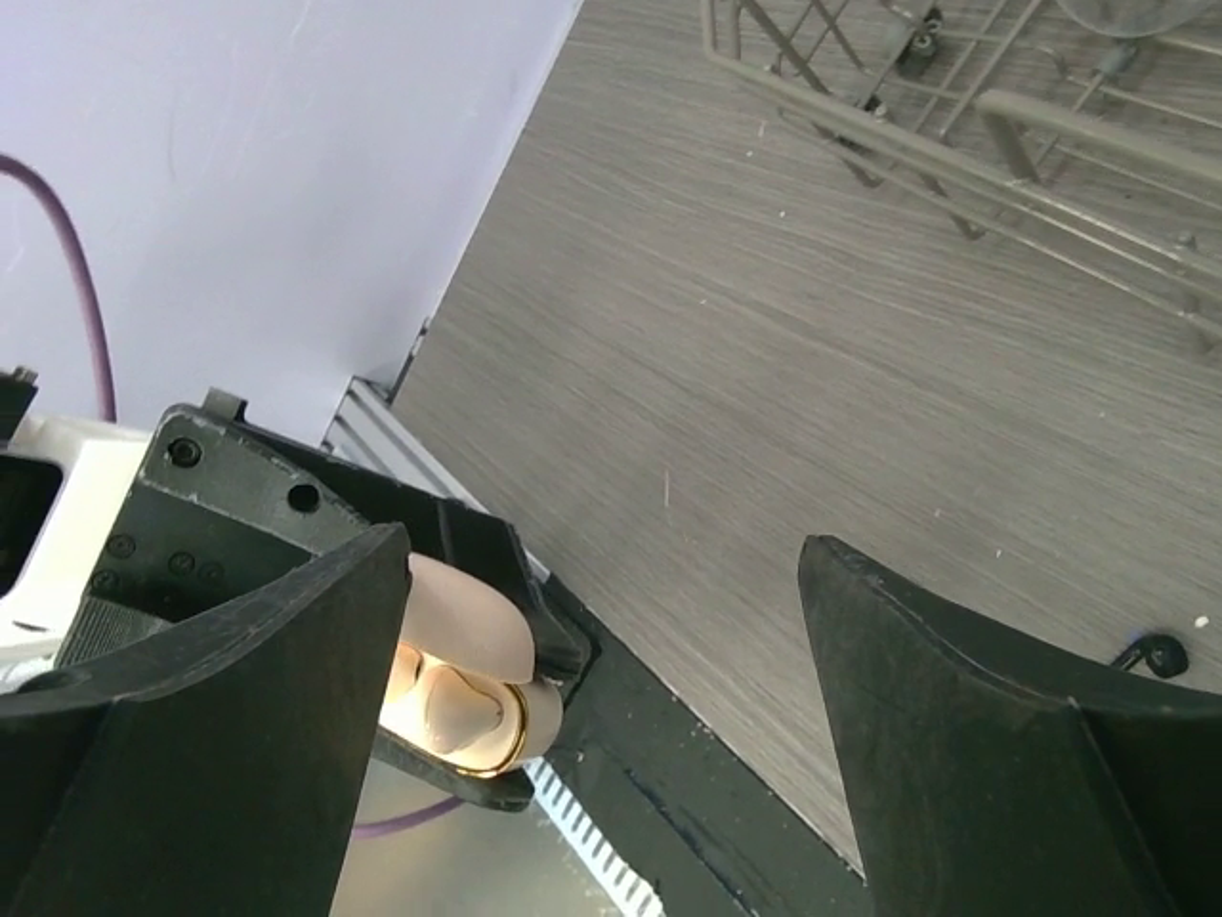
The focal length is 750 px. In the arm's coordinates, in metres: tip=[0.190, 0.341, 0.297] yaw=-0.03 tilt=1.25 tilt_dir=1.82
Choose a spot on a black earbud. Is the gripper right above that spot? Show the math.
Black earbud: at (1159, 650)
Where the gripper would land: (976, 619)
Gap right in the image: about 0.070 m
Gap up in the image: about -0.015 m
Image right, in the arm's axes = (cos(yaw), sin(yaw)) = (cos(-0.03), sin(-0.03)) = (1.000, -0.030)
Image up, in the arm's axes = (-sin(yaw), cos(yaw)) = (0.030, 1.000)
Move = gap right * image right + gap up * image up = 0.070 * (1.000, -0.030) + (-0.015) * (0.030, 1.000) = (0.070, -0.017) m
Goal = tip + move = (0.190, 0.341) + (0.070, -0.017) = (0.260, 0.324) m
Length of the move = sqrt(0.070^2 + (-0.017)^2) = 0.072 m
Lined up (within 0.02 m)? 0.072 >= 0.02, so no
